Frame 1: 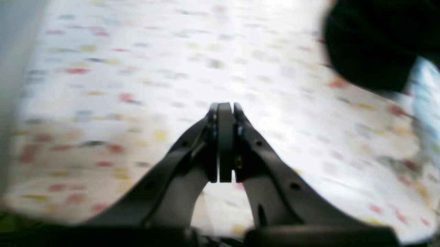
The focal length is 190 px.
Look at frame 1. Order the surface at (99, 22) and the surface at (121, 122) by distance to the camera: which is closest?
The closer one is the surface at (121, 122).

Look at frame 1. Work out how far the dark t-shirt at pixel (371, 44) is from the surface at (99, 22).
My estimate is 34.7 cm.

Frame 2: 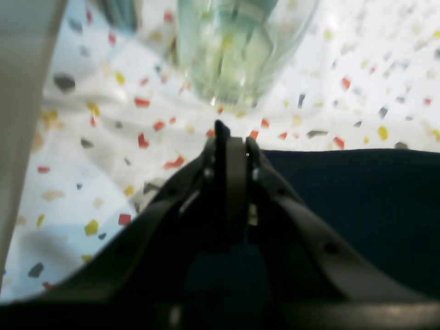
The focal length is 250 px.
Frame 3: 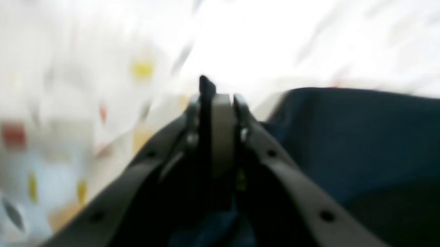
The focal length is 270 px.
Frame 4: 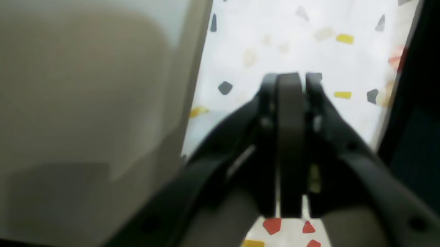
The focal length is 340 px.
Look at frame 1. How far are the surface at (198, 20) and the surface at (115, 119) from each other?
Somewhere around 16.0 cm.

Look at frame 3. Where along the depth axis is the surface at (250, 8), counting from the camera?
That's 13.6 cm.

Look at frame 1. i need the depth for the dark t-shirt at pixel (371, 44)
Its depth is about 23.1 cm.

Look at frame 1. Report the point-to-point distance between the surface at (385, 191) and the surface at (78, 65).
The distance is about 36.8 cm.

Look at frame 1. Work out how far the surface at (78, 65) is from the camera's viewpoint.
About 22.1 cm from the camera.

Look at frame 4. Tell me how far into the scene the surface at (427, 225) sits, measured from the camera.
5.8 cm.

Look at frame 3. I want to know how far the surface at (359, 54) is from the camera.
It's roughly 14.7 cm from the lens.

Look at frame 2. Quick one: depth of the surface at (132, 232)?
It's about 7.0 cm away.

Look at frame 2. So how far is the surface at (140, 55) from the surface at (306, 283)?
Roughly 22.7 cm.

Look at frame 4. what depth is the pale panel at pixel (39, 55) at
It's 19.7 cm away.

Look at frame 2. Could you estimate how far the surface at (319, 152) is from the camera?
Around 21.7 cm.

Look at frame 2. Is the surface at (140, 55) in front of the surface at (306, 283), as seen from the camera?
Nope.

